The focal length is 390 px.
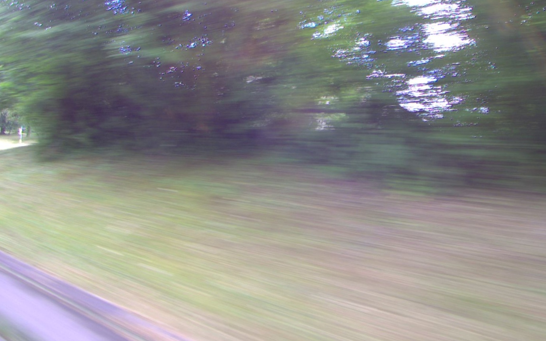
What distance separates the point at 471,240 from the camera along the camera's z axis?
416 centimetres

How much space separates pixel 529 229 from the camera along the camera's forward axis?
162 inches

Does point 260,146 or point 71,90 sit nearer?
point 260,146

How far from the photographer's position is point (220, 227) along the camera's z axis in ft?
18.6

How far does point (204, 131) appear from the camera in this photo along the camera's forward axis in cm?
957

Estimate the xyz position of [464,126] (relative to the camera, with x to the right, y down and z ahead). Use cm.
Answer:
(285, -63, 561)

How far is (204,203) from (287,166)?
189 cm

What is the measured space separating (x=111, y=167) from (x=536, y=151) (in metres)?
8.98

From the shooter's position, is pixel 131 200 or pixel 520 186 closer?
pixel 520 186

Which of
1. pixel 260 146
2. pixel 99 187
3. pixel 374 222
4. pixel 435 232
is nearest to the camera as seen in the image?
pixel 435 232

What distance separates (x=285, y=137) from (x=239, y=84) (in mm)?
1932

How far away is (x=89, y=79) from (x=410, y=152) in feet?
30.3

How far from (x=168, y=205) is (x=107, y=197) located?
1.62 m

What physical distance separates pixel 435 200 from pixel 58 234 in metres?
5.45

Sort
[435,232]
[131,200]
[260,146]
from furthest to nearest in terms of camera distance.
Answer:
[260,146] → [131,200] → [435,232]

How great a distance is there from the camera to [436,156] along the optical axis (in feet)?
18.4

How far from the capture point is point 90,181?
895cm

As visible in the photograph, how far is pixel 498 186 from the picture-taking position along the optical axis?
4.96m

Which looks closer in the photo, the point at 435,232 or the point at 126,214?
the point at 435,232

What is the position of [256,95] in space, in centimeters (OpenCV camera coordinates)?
(-32, -146, 816)

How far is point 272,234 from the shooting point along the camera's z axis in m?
5.27

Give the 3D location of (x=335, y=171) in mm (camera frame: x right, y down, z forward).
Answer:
(1088, 8, 6660)

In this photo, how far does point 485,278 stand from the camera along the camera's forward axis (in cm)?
355
